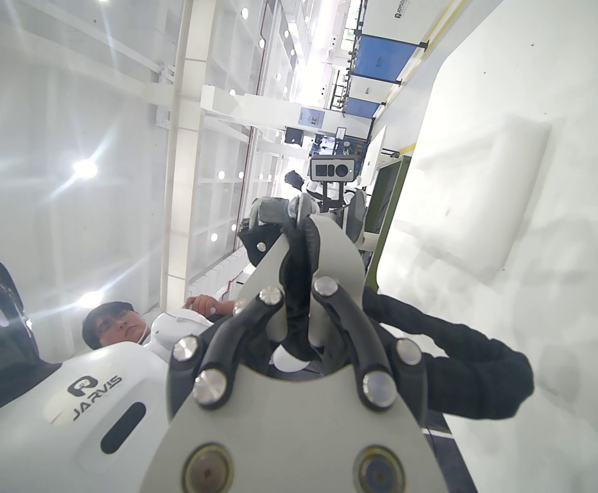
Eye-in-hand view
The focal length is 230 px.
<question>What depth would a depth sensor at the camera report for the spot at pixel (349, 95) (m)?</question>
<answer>4.42 m.</answer>
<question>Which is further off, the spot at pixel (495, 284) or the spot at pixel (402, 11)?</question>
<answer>The spot at pixel (402, 11).</answer>
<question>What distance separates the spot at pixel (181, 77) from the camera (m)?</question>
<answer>3.50 m.</answer>
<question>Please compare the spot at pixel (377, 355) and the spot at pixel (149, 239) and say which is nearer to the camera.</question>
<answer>The spot at pixel (377, 355).</answer>
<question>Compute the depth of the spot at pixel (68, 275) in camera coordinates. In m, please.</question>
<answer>2.82 m.</answer>
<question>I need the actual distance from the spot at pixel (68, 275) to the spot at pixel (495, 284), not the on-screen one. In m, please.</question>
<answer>4.22 m.</answer>
